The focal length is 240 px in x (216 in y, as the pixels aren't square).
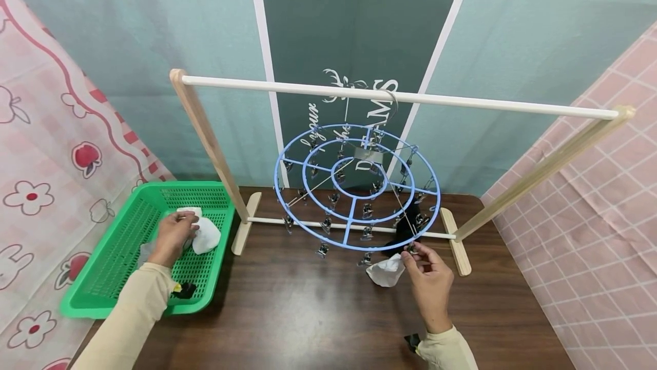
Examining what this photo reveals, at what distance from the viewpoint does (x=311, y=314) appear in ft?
1.722

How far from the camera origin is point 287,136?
59.8 centimetres

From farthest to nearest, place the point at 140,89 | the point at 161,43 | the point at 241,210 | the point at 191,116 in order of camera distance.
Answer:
the point at 241,210
the point at 140,89
the point at 161,43
the point at 191,116

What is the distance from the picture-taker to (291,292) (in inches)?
21.95

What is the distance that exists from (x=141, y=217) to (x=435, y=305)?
2.289 feet

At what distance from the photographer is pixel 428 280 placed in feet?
1.256

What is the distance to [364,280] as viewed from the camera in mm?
584

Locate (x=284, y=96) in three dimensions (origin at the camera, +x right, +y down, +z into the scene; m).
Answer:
(-0.085, -0.214, 0.513)

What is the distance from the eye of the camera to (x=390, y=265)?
44.8 centimetres

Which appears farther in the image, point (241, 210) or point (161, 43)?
point (241, 210)

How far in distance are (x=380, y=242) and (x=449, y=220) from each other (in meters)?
0.234

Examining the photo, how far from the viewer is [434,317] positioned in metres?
0.368

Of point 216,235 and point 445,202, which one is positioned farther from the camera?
point 445,202

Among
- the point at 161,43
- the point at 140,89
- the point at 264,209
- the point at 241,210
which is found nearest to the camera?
the point at 161,43

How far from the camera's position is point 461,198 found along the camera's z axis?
2.553 feet

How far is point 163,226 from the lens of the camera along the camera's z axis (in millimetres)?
461

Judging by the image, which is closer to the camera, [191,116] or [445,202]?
[191,116]

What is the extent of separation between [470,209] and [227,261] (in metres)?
0.728

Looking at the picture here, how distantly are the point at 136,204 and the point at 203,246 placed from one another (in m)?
0.206

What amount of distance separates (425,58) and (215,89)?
43.1cm

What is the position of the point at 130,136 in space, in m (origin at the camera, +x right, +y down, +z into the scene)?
(-0.458, -0.130, 0.562)

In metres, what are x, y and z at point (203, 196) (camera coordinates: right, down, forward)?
(-0.354, 0.036, 0.699)

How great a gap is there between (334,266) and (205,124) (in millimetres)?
460
